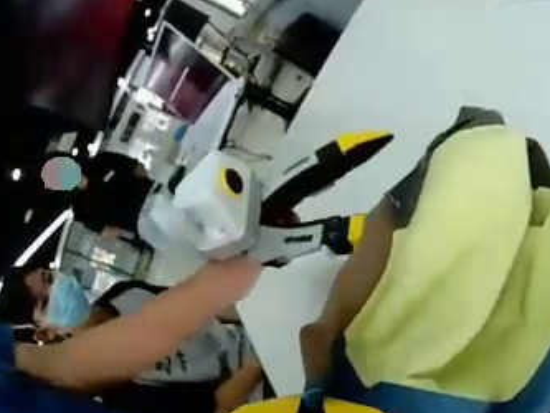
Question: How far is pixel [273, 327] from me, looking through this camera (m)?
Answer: It's about 0.477 m away.

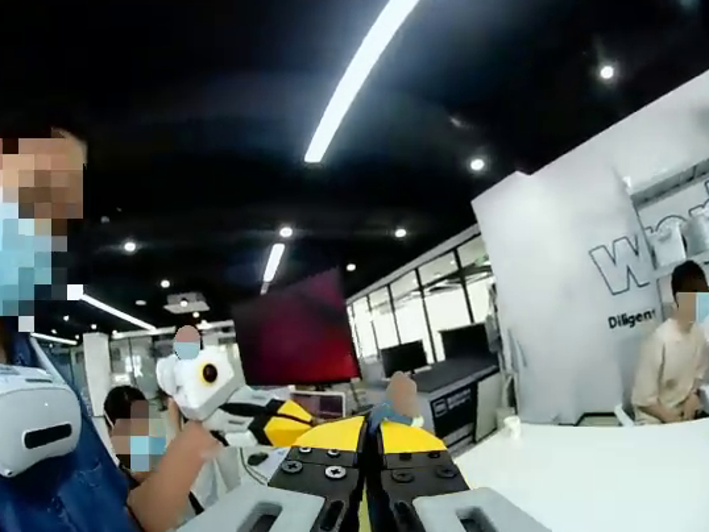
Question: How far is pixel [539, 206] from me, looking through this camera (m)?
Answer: It's about 2.291 m away.

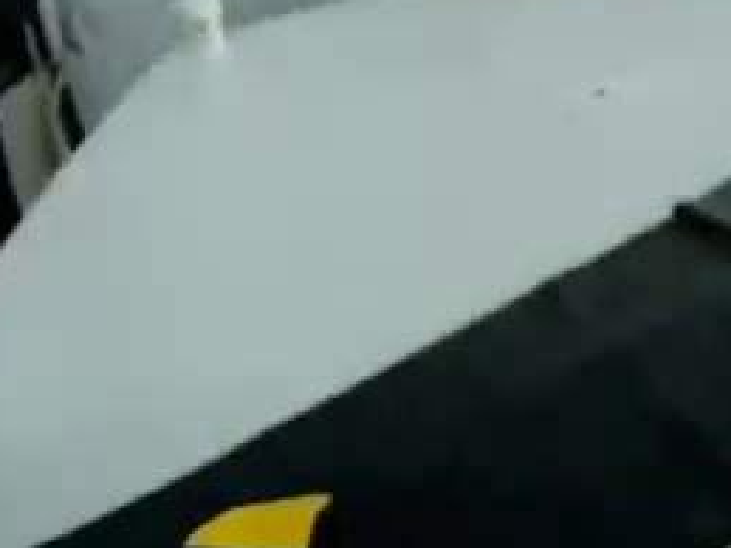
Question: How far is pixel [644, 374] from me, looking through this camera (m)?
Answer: It's about 0.188 m away.

